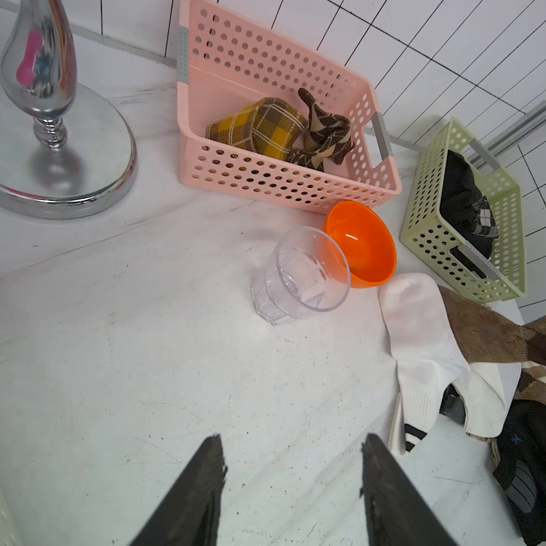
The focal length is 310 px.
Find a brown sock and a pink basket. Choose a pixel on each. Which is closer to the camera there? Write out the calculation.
Brown sock: pixel (492, 340), depth ≈ 37.0 cm
Pink basket: pixel (241, 63), depth ≈ 43.6 cm
Depths: 37.0 < 43.6
Closer to the camera: brown sock
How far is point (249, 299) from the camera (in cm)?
34.6
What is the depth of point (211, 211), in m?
0.362
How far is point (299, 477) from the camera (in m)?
0.306
